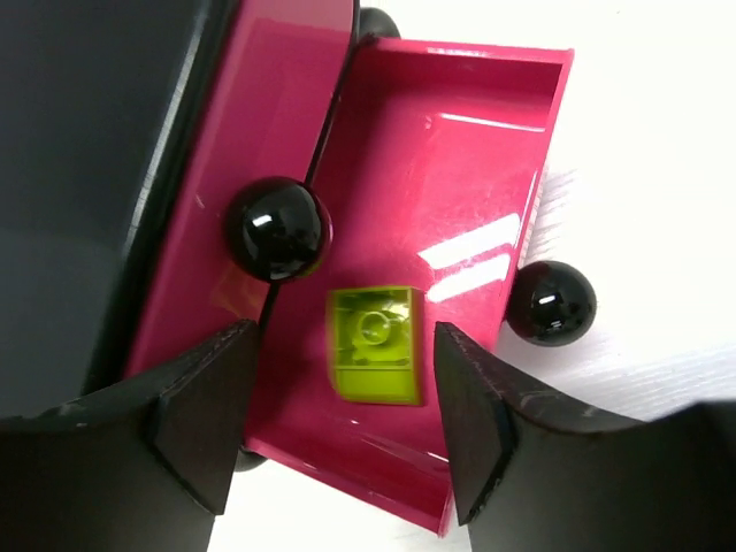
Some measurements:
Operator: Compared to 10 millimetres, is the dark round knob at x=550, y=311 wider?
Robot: Yes
